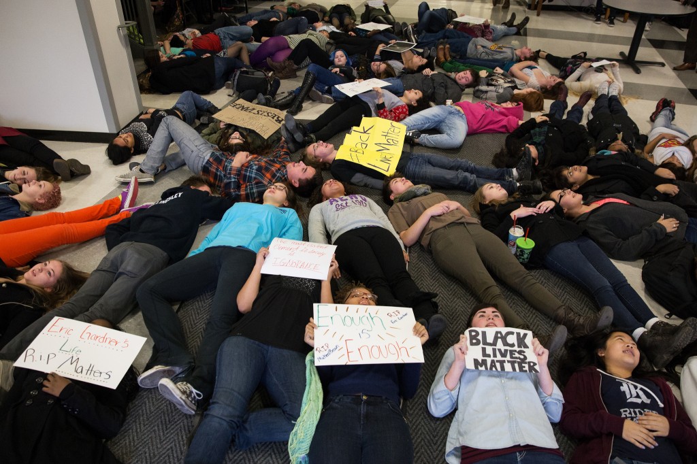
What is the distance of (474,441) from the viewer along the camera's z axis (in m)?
1.54

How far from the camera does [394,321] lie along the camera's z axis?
177cm

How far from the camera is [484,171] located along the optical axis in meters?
3.27

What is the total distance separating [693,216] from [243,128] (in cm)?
319

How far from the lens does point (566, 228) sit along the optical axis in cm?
248

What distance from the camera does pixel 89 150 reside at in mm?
3566

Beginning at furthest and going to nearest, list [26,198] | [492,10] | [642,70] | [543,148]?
[492,10] → [642,70] → [543,148] → [26,198]

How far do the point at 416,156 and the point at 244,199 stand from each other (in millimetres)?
1275

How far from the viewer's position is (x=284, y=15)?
638 centimetres

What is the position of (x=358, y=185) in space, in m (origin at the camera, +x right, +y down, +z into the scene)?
(0.07, -0.33, 3.16)

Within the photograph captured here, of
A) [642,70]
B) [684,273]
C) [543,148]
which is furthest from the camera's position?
[642,70]

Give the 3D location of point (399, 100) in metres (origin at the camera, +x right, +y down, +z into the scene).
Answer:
(0.46, -1.19, 4.07)

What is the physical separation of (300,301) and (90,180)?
2.22 metres

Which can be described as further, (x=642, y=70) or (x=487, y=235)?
(x=642, y=70)

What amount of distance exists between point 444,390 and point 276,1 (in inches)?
317

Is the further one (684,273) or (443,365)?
(684,273)

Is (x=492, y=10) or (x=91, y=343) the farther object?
(x=492, y=10)

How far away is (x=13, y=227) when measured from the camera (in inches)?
98.3

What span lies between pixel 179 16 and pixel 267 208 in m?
5.07

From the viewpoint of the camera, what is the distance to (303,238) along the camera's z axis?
8.94 feet

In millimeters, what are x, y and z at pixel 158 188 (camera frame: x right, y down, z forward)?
(-1346, -312, 3193)

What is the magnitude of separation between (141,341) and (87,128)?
2563 mm

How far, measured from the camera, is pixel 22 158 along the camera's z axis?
3146 mm
